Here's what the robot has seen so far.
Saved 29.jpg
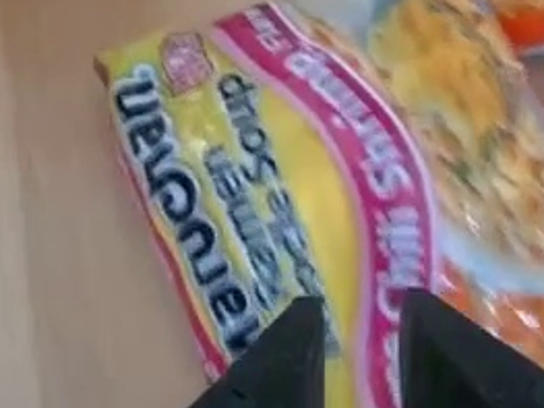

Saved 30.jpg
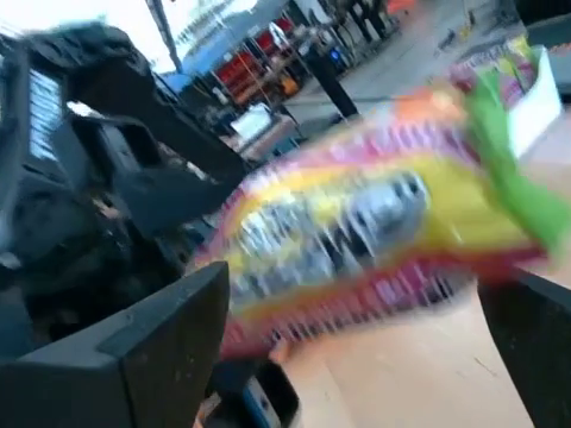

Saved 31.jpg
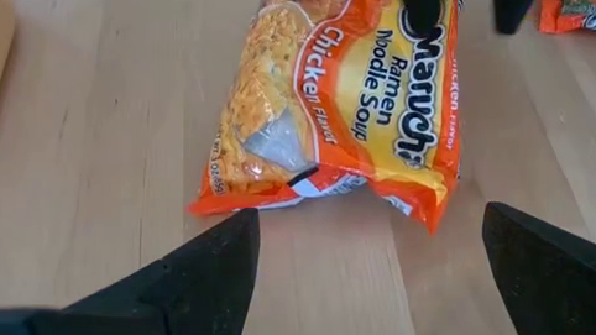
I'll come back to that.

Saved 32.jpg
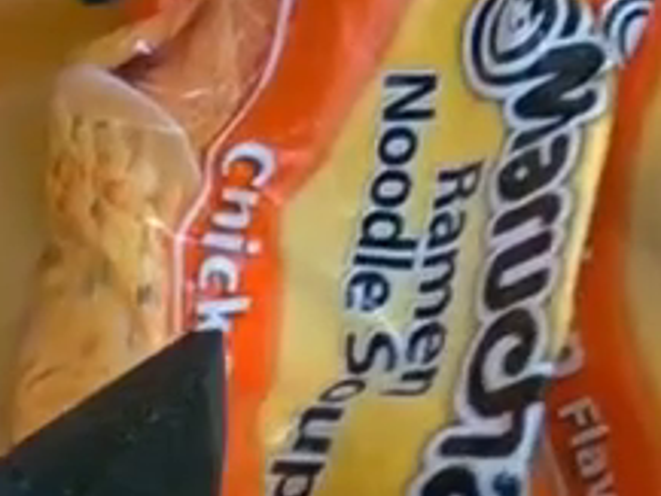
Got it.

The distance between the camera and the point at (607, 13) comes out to 13 cm.
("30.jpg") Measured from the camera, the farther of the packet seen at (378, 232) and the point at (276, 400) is the point at (276, 400).
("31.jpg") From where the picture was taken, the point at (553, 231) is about 8 cm away.
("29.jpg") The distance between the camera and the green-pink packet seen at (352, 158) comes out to 16 cm.
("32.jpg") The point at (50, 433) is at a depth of 8 cm.
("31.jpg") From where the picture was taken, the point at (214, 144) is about 18 cm away.
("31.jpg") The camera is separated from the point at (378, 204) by 19 cm.
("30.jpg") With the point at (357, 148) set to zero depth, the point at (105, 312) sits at 6 cm.
